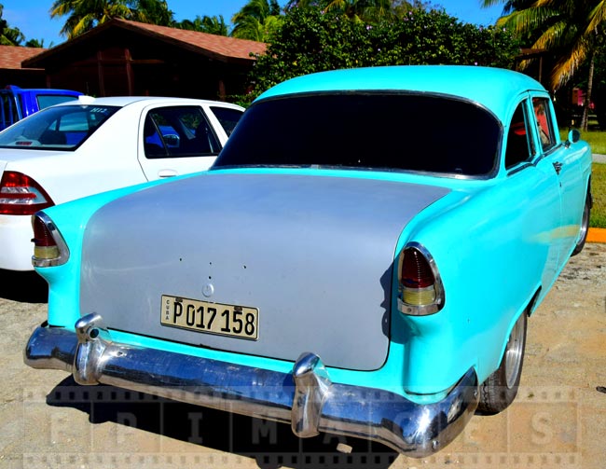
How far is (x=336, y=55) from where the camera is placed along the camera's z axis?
12.7 m

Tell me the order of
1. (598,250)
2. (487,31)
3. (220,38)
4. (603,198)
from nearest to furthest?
(598,250) → (603,198) → (487,31) → (220,38)

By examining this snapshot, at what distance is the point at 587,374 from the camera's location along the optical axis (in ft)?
12.8

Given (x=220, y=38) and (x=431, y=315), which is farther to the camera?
(x=220, y=38)

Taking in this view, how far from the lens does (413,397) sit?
248 centimetres

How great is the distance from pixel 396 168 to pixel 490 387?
116cm

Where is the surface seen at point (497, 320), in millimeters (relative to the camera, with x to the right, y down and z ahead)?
(814, 359, 2852)

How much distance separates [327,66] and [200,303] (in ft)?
34.9

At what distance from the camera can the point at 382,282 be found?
98.3 inches

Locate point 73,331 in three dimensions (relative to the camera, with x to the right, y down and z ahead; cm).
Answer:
(-105, 44, 312)

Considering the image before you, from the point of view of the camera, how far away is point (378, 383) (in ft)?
8.33

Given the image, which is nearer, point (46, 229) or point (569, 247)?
point (46, 229)

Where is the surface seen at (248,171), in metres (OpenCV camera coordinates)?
(-0.30, -0.34, 3.70)

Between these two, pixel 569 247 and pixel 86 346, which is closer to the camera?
pixel 86 346

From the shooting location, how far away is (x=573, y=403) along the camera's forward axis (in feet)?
11.8

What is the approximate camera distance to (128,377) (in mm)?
2828

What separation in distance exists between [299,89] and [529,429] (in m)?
2.29

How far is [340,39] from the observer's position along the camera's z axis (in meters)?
13.0

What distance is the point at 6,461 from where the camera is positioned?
122 inches

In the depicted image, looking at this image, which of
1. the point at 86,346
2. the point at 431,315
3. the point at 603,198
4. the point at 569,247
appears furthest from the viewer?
the point at 603,198

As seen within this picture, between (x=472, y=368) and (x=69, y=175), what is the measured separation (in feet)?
12.2

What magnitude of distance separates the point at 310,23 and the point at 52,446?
35.4ft

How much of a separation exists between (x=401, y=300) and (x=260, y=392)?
0.65 m
